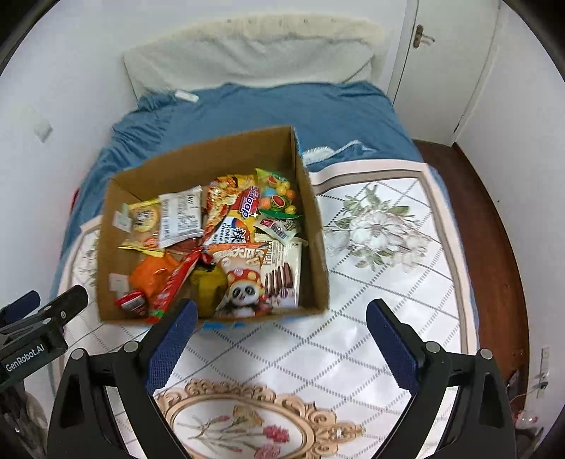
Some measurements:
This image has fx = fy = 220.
Could you figure out which of the white pillow at 247,53 and the spot at 284,183 is farther away? Answer in a sentence.
Between the white pillow at 247,53 and the spot at 284,183, the greater distance from the camera belongs to the white pillow at 247,53.

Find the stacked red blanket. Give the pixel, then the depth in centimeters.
I can't see the stacked red blanket here.

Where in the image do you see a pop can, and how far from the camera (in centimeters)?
I can't answer that: there isn't a pop can in the photo.

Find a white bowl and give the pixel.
There isn't a white bowl in this view.

